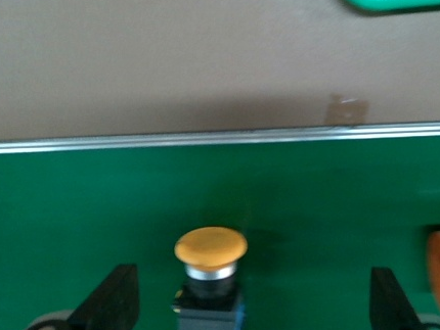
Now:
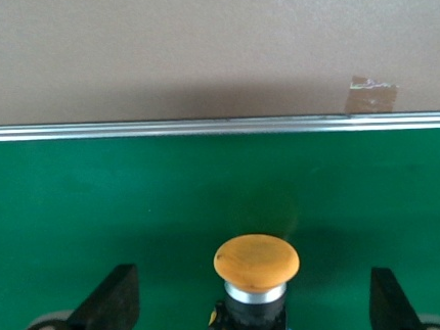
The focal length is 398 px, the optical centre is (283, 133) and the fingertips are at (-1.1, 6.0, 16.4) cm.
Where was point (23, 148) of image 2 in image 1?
[51, 158]
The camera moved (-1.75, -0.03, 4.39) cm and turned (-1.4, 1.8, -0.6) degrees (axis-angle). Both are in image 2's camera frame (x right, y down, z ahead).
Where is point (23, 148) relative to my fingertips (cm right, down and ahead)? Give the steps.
Match in image 1: (51, 158)
Lens distortion: small, but there's too little parallax to triangulate reliably
Depth: about 18.4 cm
Right of the camera: about -12.2 cm
Down from the camera: about 0.7 cm
Offset = (right, down, depth) - fingertips = (-12.2, 0.7, 18.4) - (-1.1, 6.0, 16.4) = (-11.1, -5.3, 2.0) cm
Between the fingers? no
